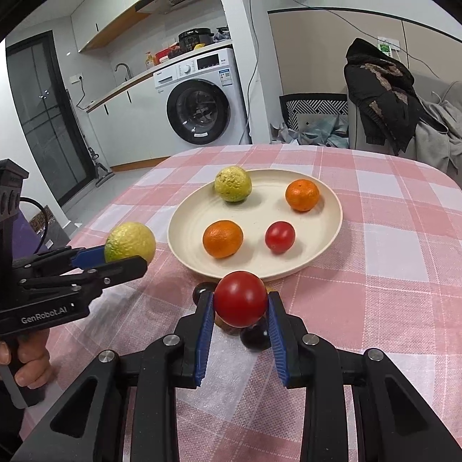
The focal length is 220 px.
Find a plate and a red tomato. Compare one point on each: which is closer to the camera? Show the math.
Plate: pixel (317, 228), depth ~ 22.8 cm
Red tomato: pixel (240, 295), depth ~ 10.7 cm
Compare the depths: 10.7 < 22.8
Closer to the camera: red tomato
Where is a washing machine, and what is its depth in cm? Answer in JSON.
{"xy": [200, 97], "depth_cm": 126.0}
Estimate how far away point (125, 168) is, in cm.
199.7
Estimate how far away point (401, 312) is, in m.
0.141
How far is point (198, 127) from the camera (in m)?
1.319
